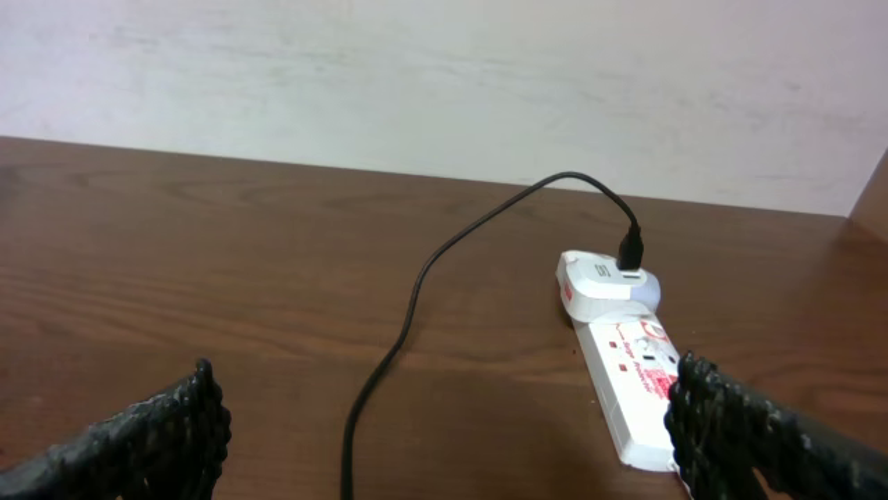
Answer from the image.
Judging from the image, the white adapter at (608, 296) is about 15.4 cm long.
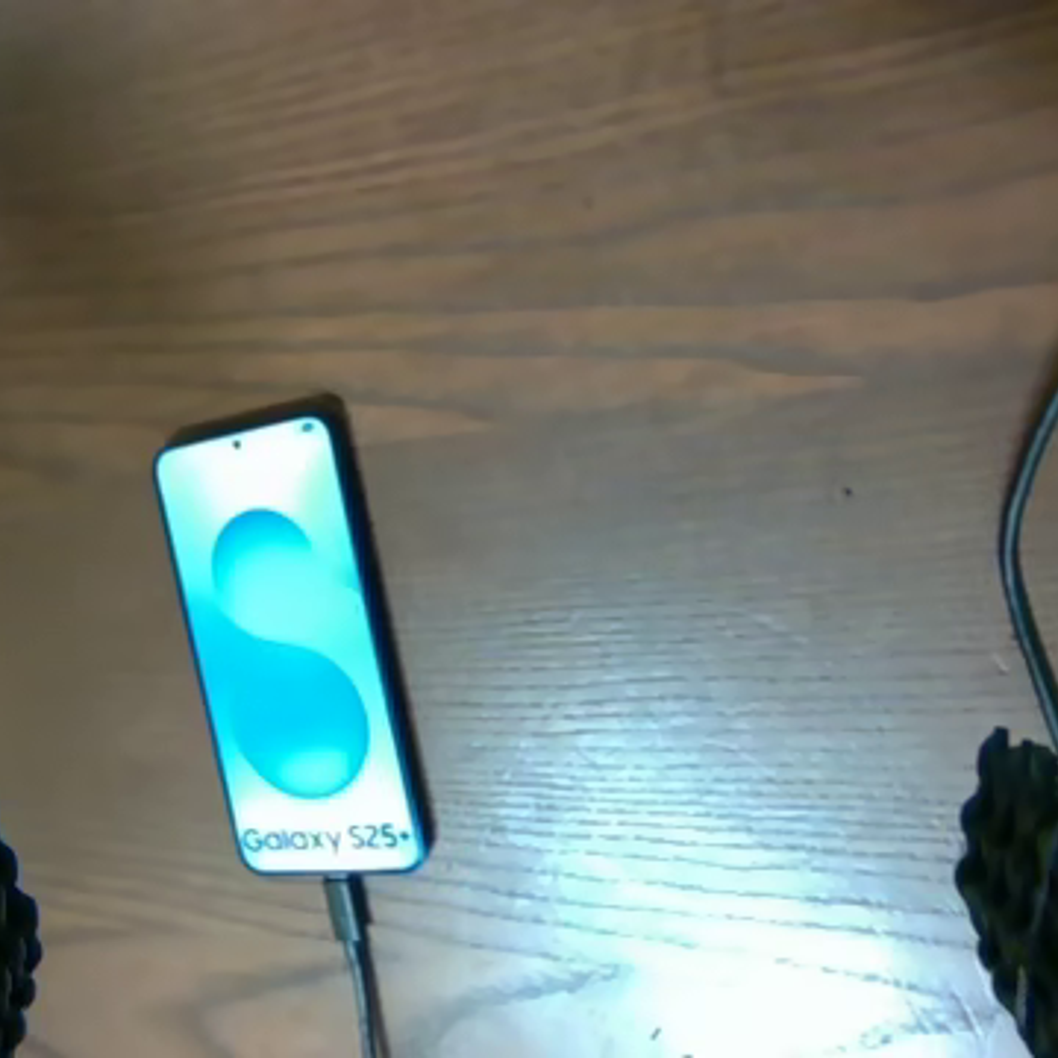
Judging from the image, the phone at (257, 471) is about 16.0 cm long.
